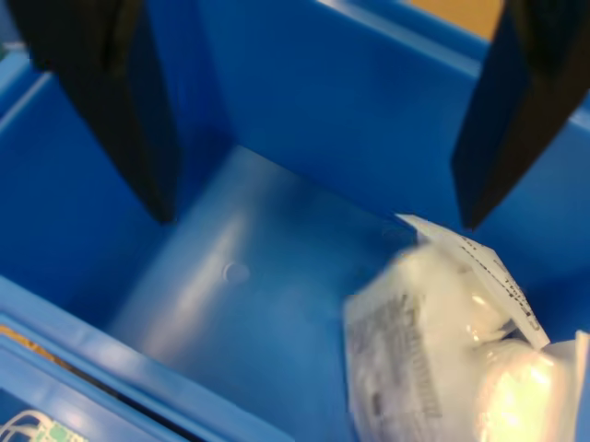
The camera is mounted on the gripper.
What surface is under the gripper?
The smooth, slightly shiny floor of a blue plastic bin.
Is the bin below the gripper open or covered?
It is open at the top, with its inside in view.
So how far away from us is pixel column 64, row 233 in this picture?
about 9.1 inches
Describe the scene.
Two dark gripper fingers, blurred by closeness, reach down over an open blue bin. A pale, crinkly plastic-wrapped item with dark printing and a white flap lies toward the lower right, and the rest of the bin floor in view is bare. Part of another blue container shows at the lower left, with something pale and green in it.
